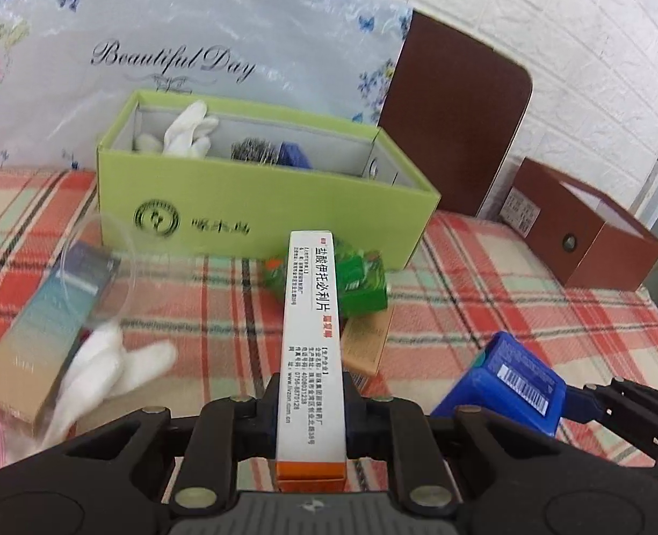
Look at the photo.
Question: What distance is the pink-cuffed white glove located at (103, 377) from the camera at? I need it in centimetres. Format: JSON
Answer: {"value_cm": 17.6}

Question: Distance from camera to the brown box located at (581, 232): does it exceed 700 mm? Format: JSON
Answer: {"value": false}

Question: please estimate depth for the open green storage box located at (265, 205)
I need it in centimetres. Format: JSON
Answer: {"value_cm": 30.1}

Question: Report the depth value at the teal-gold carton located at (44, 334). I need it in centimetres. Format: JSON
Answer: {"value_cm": 17.8}

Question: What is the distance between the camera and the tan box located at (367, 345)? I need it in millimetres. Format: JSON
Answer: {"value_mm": 269}

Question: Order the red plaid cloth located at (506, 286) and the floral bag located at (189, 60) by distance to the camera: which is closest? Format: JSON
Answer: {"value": "floral bag"}

